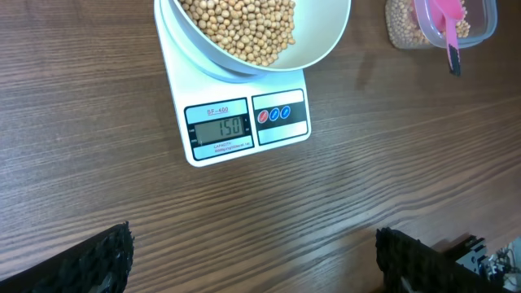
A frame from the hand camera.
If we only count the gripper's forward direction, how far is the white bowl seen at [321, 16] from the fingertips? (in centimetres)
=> 22.1 centimetres
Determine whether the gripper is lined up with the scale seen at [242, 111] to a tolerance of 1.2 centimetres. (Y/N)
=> N
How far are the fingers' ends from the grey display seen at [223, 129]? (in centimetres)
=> 19.2 centimetres
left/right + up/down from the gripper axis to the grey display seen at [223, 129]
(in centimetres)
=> Left: 3.9 centimetres, down: 3.3 centimetres
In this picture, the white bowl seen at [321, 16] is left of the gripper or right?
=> Right
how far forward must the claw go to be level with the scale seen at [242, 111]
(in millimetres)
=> 200 millimetres
